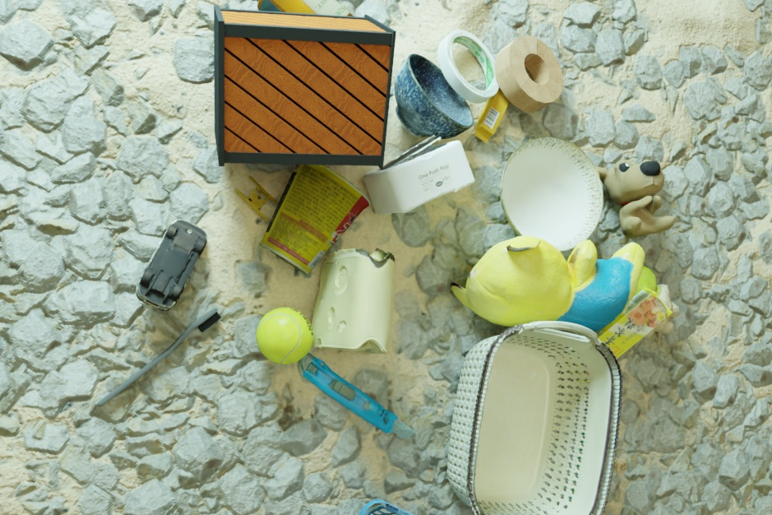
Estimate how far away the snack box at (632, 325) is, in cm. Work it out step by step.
Endpoints: (600, 341), (668, 288)
Real size ≈ 11.1 cm
Apparent size = sqrt((668 - 600)^2 + (341 - 288)^2) = 86 px
Focal length ≈ 750 px
Distance = focal length * real size / apparent size = 750 * 11.1 / 86 = 96.8 cm
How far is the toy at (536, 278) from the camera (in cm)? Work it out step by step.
Endpoints: (453, 284), (635, 294)
Real size ≈ 22.4 cm
Apparent size = sqrt((635 - 453)^2 + (294 - 284)^2) = 182 px
Distance = focal length * real size / apparent size = 750 * 22.4 / 182 = 92.3 cm
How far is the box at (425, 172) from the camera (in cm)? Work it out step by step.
Endpoints: (369, 199), (469, 162)
Real size ≈ 12.7 cm
Apparent size = sqrt((469 - 369)^2 + (199 - 162)^2) = 107 px
Distance = focal length * real size / apparent size = 750 * 12.7 / 107 = 89.0 cm
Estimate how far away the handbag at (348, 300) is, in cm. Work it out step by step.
Endpoints: (352, 248), (352, 350)
Real size ≈ 11.7 cm
Apparent size = 350 - 248 = 102 px
Distance = focal length * real size / apparent size = 750 * 11.7 / 102 = 86.0 cm
